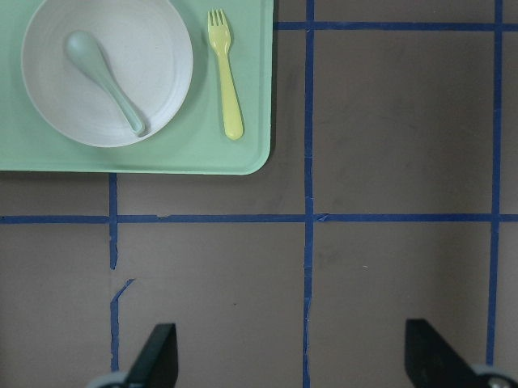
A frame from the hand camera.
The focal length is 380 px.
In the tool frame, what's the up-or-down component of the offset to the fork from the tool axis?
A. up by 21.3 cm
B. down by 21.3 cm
A.

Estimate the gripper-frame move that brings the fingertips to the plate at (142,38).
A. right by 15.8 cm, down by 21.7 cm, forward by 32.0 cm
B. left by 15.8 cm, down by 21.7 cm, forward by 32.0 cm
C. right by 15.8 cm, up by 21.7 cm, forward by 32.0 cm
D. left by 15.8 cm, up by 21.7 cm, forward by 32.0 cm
D.

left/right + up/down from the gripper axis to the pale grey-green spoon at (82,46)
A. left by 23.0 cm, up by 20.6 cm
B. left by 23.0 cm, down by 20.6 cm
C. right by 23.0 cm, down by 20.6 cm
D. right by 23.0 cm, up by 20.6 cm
A.

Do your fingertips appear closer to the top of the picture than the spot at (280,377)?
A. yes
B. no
A.

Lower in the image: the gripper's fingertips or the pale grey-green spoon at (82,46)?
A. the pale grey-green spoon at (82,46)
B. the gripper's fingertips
B.

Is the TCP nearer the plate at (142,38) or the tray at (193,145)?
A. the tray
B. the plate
A.

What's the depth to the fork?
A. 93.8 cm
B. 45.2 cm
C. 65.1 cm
B.

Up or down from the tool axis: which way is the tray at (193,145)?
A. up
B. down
A.

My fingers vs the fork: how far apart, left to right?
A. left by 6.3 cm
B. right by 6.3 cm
A.

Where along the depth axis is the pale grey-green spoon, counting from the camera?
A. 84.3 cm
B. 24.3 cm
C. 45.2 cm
C.

